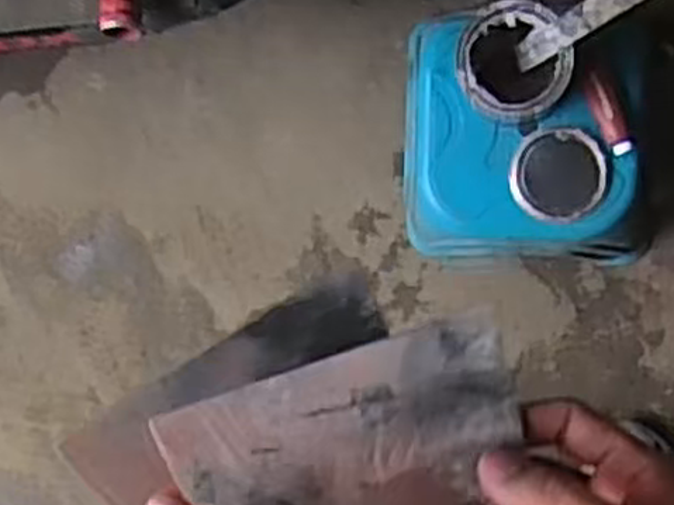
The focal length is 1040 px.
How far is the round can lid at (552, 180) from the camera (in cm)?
104.5
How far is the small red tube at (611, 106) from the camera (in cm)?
102.6
